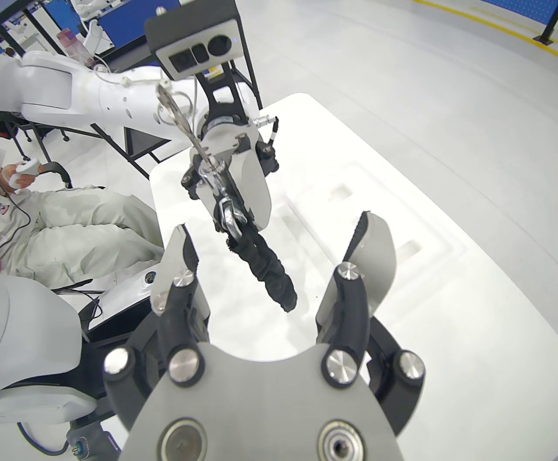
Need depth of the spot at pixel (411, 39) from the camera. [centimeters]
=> roughly 145.3 cm
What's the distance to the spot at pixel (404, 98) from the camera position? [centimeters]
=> roughly 123.1 cm
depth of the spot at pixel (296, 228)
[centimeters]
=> roughly 48.4 cm
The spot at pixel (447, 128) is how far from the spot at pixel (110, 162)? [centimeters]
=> roughly 233.7 cm
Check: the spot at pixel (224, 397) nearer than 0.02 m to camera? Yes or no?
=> no
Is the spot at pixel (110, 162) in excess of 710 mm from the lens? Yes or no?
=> yes
